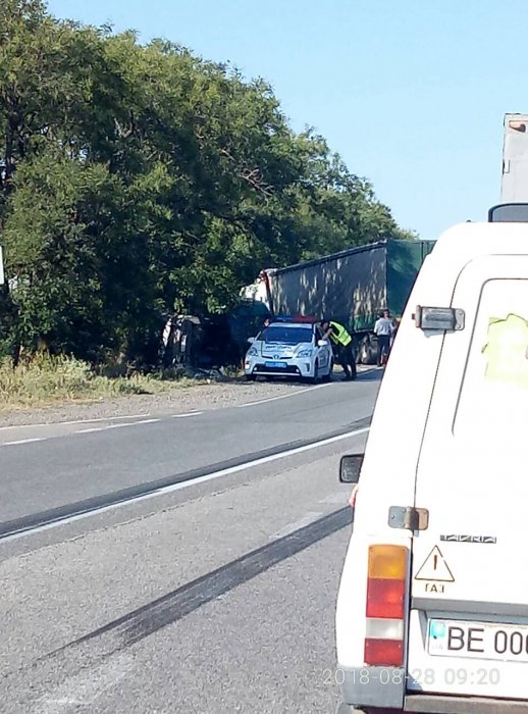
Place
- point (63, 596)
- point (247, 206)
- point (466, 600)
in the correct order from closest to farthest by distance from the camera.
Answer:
point (466, 600) < point (63, 596) < point (247, 206)

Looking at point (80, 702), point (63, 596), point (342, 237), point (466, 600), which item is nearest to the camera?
point (466, 600)

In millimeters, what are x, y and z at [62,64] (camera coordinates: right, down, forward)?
(-4704, -6823, 28406)

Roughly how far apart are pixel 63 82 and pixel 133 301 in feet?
18.6

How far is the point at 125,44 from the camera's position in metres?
31.8

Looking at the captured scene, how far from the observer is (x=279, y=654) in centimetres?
644

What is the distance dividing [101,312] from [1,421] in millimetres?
9395

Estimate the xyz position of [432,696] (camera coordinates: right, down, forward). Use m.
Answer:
(0.50, 1.01, 3.62)

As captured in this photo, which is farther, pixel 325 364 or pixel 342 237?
pixel 342 237

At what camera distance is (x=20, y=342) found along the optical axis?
29.2 m

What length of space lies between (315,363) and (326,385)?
25.0 inches

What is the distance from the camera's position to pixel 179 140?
3312 centimetres

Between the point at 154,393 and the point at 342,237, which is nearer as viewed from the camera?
the point at 154,393

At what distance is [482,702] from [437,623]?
26 cm

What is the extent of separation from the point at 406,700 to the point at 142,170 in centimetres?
2753

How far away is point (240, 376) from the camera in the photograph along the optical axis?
113 feet

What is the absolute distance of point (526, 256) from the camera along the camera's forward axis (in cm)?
371

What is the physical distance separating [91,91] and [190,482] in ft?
58.9

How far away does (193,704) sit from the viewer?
564 centimetres

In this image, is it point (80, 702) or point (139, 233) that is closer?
point (80, 702)

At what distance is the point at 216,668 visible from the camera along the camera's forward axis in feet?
20.3

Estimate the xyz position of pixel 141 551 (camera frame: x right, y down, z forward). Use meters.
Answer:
(-0.93, 1.47, 9.22)

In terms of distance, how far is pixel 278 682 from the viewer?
5.96 meters
